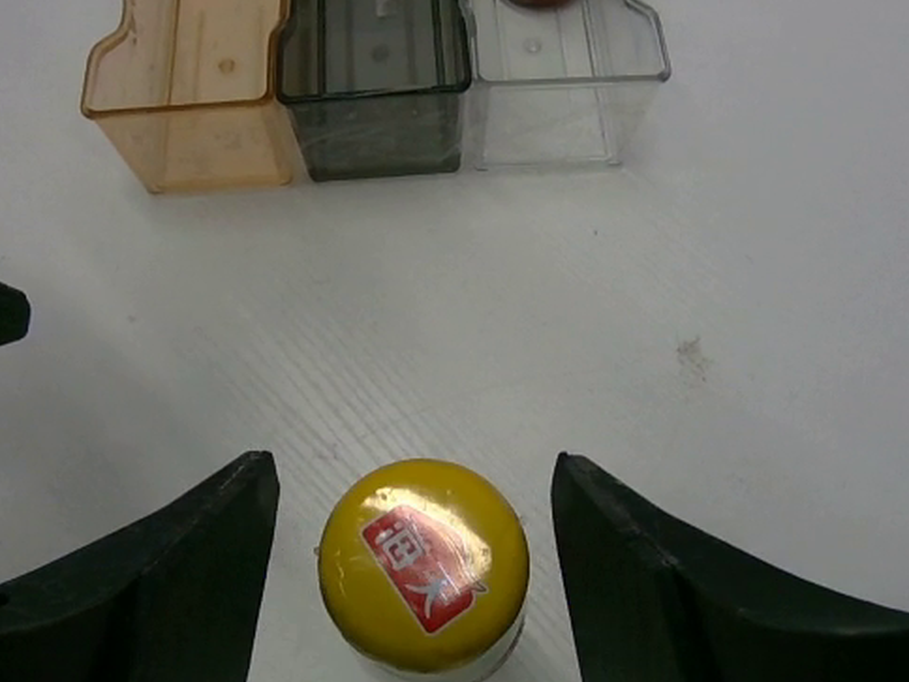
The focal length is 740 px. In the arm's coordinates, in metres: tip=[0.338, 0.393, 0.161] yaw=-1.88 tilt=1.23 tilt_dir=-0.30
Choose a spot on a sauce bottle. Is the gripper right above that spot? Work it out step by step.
Sauce bottle: at (421, 566)
Spot straight below the gripper: (426, 562)
Offset right in the picture ≈ 0.003 m
Offset up in the picture ≈ -0.022 m
Picture right, in the arm's axes = (cos(yaw), sin(yaw)) = (cos(-1.88), sin(-1.88)) = (-0.304, -0.953)
Picture up, in the arm's axes = (-sin(yaw), cos(yaw)) = (0.953, -0.304)
Move = offset right × picture right + offset up × picture up = 0.003 × (-0.304, -0.953) + (-0.022) × (0.953, -0.304) = (-0.022, 0.004) m
Goal = tip + move = (0.338, 0.393) + (-0.022, 0.004) = (0.316, 0.397) m
Length of the move = √((-0.022)² + 0.004²) = 0.022 m
Lined up (within 0.02 m)? 0.022 ≥ 0.02, so no
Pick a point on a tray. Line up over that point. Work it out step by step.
Tray: at (374, 143)
Spot straight below the gripper: (426, 562)
Offset right in the picture ≈ -0.022 m
Offset up in the picture ≈ 0.177 m
Picture right, in the arm's axes = (cos(yaw), sin(yaw)) = (cos(-1.88), sin(-1.88)) = (-0.304, -0.953)
Picture up, in the arm's axes = (-sin(yaw), cos(yaw)) = (0.953, -0.304)
Move = offset right × picture right + offset up × picture up = -0.022 × (-0.304, -0.953) + 0.177 × (0.953, -0.304) = (0.175, -0.033) m
Goal = tip + move = (0.338, 0.393) + (0.175, -0.033) = (0.513, 0.360) m
Length of the move = √(0.175² + (-0.033)²) = 0.178 m
Lined up before moving (within 0.02 m)? 0.178 ≥ 0.02, so no
